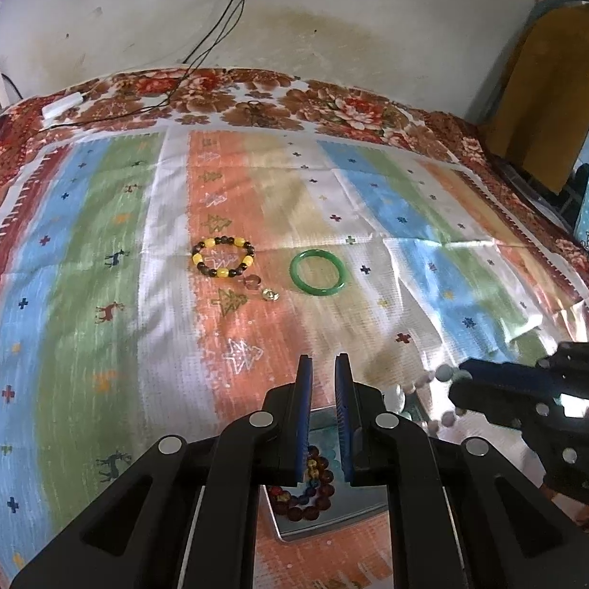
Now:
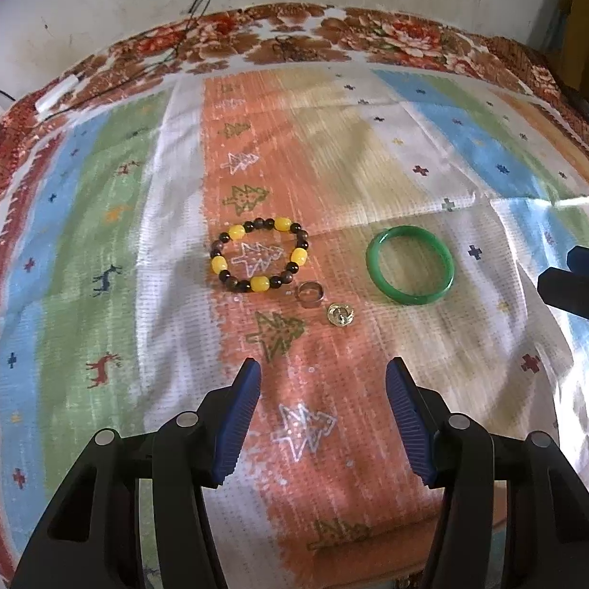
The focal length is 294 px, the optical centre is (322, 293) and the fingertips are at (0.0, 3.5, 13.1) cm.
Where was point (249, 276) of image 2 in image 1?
[216, 268]
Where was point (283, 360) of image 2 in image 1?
[233, 315]
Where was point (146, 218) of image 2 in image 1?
[147, 225]
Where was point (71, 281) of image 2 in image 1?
[86, 256]
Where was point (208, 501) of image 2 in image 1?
[178, 394]
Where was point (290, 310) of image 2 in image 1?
[239, 290]
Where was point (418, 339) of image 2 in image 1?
[319, 314]
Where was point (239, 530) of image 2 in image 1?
[195, 416]
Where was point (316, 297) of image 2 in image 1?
[256, 284]
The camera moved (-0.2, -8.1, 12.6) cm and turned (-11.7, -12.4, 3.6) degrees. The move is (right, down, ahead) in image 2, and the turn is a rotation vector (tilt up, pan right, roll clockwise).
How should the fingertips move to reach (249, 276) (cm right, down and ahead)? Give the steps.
Same point in image 1: (216, 268)
Lens distortion: small
Corrected for the turn = (216, 268) rotated by (11.7, 12.4, -3.6) degrees = (278, 213)
Parallax in y = 213 - 276 = -63 px
Pixels from centre = 213 - 293 = -80 px
Depth = (focal length * move down - pixels from centre * move ahead) / parallax = (294 * (-8.1) - (-80) * 12.6) / (-63) = (-2381.4 - (-1008)) / (-63) = -1373.4 / (-63) = 21.8 cm
Right of the camera = (x - centre x) * depth / focal length = (249 - 322) * 21.8 / 294 = -5.4 cm
Down from the camera = (y - centre y) * depth / focal length = (276 - 293) * 21.8 / 294 = -1.3 cm
Offset = (right, down, depth) - fingertips = (-5.4, -1.3, 21.8) - (0.0, 3.5, 13.1) = (-5.4, -4.8, 8.7) cm
Between the fingers? no
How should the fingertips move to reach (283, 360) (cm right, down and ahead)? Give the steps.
Same point in image 1: (233, 315)
Lens distortion: small
Corrected for the turn = (233, 315) rotated by (11.7, 12.4, -3.6) degrees = (299, 258)
Parallax in y = 258 - 360 = -102 px
Pixels from centre = 258 - 293 = -35 px
Depth = (focal length * move down - pixels from centre * move ahead) / parallax = (294 * (-8.1) - (-35) * 12.6) / (-102) = (-2381.4 - (-441)) / (-102) = -1940.4 / (-102) = 19.0 cm
Right of the camera = (x - centre x) * depth / focal length = (283 - 322) * 19.0 / 294 = -2.5 cm
Down from the camera = (y - centre y) * depth / focal length = (360 - 293) * 19.0 / 294 = 4.3 cm
Offset = (right, down, depth) - fingertips = (-2.5, 4.3, 19.0) - (0.0, 3.5, 13.1) = (-2.5, 0.8, 5.9) cm
Between the fingers? no
